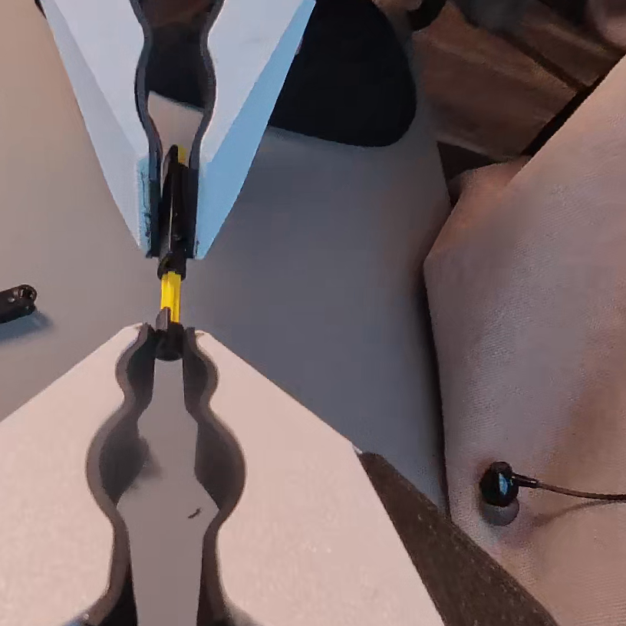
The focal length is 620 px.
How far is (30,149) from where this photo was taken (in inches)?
9.40

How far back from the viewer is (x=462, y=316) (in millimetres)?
269

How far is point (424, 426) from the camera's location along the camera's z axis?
10.37 inches

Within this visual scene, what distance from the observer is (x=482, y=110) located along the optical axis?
190.7 cm

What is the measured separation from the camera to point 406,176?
0.360 m

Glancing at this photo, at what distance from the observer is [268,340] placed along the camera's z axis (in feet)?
0.810

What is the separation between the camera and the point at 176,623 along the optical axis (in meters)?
0.166

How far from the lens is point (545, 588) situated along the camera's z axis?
0.207m
